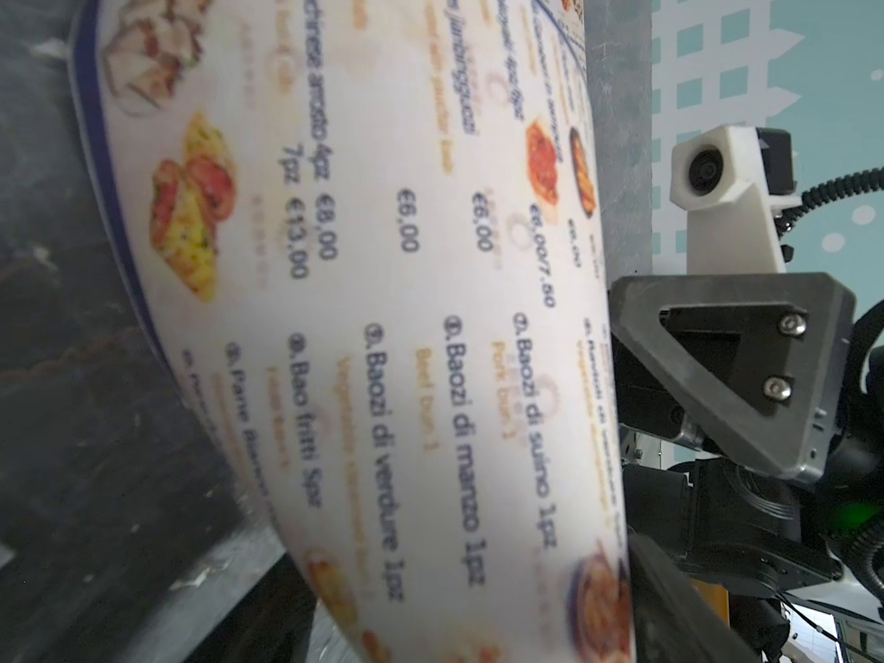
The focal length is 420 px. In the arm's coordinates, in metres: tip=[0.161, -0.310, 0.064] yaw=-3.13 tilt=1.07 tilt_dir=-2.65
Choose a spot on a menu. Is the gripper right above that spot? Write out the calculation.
Menu: pixel (336, 119)
Spot straight below the gripper: (462, 569)
Offset right in the image ≈ -0.035 m
Offset up in the image ≈ 0.080 m
Image right, in the arm's axes = (cos(yaw), sin(yaw)) = (cos(-3.13), sin(-3.13)) = (-1.000, -0.012)
Image up, in the arm's axes = (-sin(yaw), cos(yaw)) = (0.012, -1.000)
Move = offset right × image right + offset up × image up = -0.035 × (-1.000, -0.012) + 0.080 × (0.012, -1.000) = (0.036, -0.080) m
Target = tip + move = (0.161, -0.310) + (0.036, -0.080) = (0.197, -0.390) m
Distance to move = √(0.036² + (-0.080)²) = 0.088 m
Lined up (within 0.02 m)? 0.088 ≥ 0.02, so no
